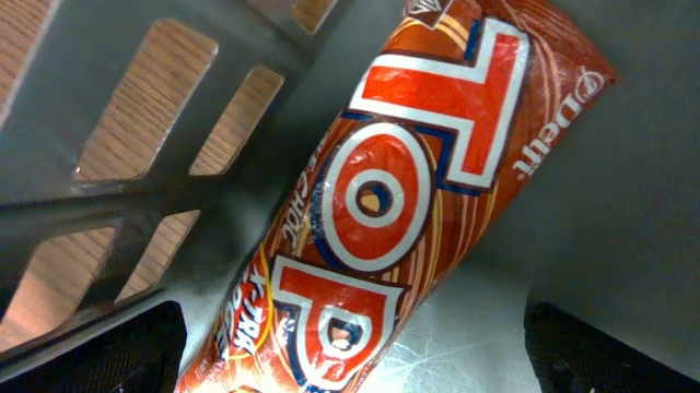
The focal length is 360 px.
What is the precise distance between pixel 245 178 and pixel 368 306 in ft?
0.15

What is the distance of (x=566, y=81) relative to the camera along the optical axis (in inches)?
2.76

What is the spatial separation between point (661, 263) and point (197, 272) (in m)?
0.12

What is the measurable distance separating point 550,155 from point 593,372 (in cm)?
4.7

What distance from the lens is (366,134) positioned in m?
0.07

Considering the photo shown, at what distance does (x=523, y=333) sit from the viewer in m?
0.10

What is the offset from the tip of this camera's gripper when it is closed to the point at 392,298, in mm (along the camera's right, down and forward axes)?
(10, -11, -15)

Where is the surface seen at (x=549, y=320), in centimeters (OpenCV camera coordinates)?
(4.7, 3.0, 8.5)

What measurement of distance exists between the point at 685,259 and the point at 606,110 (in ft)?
0.14

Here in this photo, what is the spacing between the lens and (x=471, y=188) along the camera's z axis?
0.07 metres

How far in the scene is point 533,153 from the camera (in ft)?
0.24

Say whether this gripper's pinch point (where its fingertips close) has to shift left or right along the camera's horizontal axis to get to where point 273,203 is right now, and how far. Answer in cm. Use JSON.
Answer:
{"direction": "left", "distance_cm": 2.1}

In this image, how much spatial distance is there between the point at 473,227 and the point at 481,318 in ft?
0.11

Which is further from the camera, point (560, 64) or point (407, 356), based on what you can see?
point (407, 356)

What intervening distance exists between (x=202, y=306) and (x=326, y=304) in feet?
0.16

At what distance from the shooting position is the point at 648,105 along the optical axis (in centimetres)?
7.9

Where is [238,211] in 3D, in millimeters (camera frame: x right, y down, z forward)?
(-32, 4, 100)

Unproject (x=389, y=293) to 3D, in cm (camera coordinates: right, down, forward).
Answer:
(0.8, 2.2, 8.0)

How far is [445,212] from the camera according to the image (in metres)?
0.07

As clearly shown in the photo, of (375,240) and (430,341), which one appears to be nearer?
(375,240)

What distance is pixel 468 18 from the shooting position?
0.226 feet

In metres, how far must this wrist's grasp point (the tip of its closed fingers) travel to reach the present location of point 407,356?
0.02

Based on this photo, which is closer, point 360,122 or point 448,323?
point 360,122

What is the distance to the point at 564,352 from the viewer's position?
79mm
